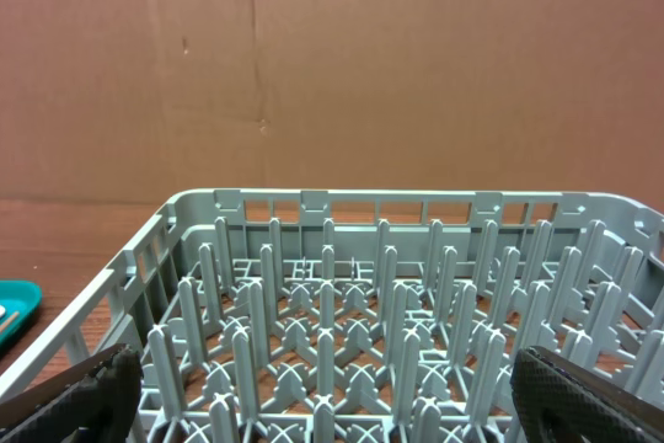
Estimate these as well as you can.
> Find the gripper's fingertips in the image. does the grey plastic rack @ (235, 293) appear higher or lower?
The grey plastic rack @ (235, 293) is higher in the image.
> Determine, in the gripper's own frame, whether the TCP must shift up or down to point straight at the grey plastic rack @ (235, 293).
To aim directly at the grey plastic rack @ (235, 293), the end effector must shift, in its own frame, down.
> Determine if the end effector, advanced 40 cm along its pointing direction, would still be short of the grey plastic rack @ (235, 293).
No.
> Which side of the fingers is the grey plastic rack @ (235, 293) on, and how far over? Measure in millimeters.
In the left-right direction, the grey plastic rack @ (235, 293) is displaced from the claw by 97 mm left.
